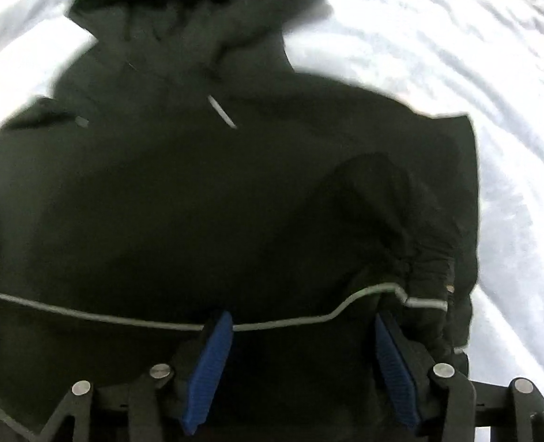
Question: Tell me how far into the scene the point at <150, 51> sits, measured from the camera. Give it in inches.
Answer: 8.2 in

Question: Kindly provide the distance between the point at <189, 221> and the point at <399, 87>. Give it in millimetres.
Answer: 193 mm

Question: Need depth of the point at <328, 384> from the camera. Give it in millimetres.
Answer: 106 mm

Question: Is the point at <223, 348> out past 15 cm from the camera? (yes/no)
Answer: no

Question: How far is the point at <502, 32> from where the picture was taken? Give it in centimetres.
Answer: 22.8 cm

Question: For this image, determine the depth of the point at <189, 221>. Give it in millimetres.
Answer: 131 mm

